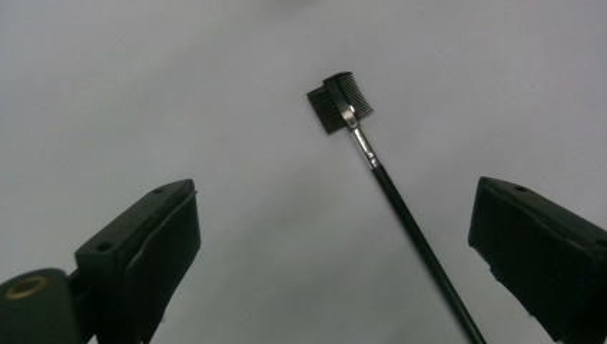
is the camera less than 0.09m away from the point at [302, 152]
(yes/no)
No.
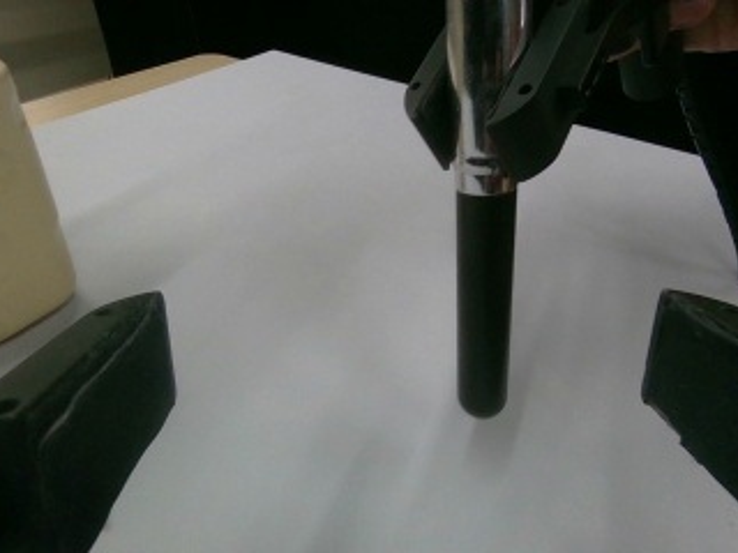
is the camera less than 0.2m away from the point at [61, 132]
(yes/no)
No.
